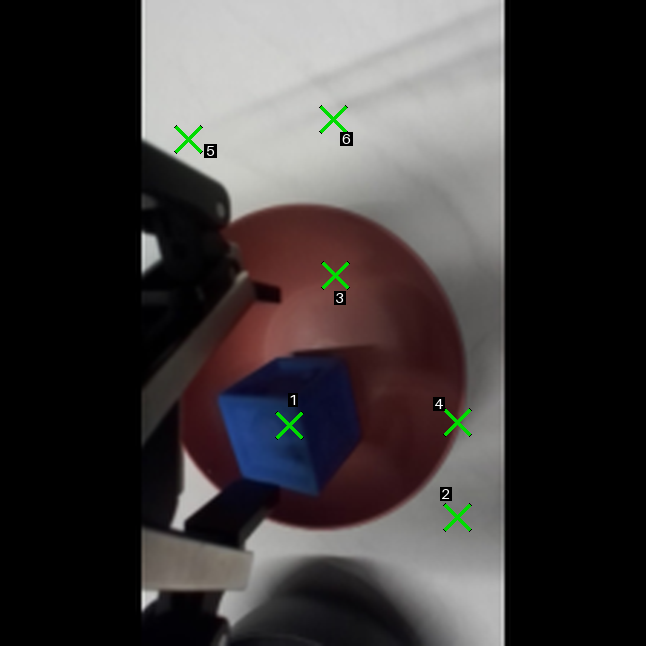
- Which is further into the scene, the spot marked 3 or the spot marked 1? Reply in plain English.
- Probably the spot marked 3.
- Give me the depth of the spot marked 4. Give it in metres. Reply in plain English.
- I'd estimate 0.162 m.
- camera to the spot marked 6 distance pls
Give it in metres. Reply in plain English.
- The camera is 0.229 m from the spot marked 6.
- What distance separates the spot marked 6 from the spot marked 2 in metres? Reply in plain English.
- roughly 0.271 m
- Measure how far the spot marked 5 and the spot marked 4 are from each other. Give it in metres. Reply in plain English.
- Approximately 0.265 m.
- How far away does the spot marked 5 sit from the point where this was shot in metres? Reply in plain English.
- About 0.262 m.
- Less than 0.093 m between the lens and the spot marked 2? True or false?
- false
